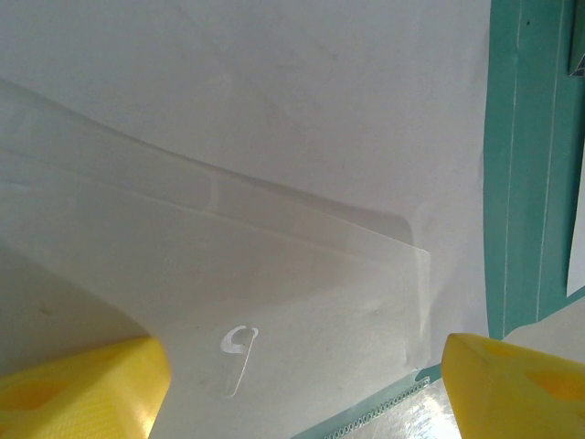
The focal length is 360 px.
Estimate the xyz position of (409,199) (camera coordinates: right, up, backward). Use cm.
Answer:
(3.7, 0.6, -11.2)

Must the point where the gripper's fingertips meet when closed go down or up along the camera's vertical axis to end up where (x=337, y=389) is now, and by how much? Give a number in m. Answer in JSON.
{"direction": "down", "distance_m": 0.023}

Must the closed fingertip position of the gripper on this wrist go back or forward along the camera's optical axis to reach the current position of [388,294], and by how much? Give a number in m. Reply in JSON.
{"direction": "forward", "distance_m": 0.026}

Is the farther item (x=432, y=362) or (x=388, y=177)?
(x=432, y=362)

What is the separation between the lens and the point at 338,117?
94 millimetres

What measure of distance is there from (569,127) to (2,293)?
0.608 ft

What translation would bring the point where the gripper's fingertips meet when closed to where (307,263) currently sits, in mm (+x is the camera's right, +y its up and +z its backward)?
(3, 22, -8)

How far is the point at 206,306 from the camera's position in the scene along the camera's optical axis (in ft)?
0.299

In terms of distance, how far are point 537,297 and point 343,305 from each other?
0.359 ft

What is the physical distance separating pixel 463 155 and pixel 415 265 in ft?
0.129

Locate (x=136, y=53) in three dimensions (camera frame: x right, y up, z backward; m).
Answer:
(-0.031, 0.033, -0.070)

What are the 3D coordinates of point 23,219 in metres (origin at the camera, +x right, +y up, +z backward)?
(-0.053, 0.000, -0.069)

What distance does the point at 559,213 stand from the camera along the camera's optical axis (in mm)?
152

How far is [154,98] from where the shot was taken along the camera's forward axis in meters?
0.074

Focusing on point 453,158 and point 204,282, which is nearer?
point 204,282

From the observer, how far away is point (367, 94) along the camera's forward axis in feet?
0.314

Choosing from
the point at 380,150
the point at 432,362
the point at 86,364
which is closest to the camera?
the point at 86,364

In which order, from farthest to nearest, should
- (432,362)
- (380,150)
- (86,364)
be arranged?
(432,362), (380,150), (86,364)

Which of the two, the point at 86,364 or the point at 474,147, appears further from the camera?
the point at 474,147

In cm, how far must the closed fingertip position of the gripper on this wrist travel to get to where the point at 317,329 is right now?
1.8

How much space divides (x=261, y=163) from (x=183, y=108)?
0.022 m

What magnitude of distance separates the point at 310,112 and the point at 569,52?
10.6 cm

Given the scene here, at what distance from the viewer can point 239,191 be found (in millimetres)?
87

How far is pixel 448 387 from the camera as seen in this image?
91 millimetres

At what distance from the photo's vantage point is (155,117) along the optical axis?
0.245 ft

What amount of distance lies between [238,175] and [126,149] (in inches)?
0.97

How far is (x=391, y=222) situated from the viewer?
112mm
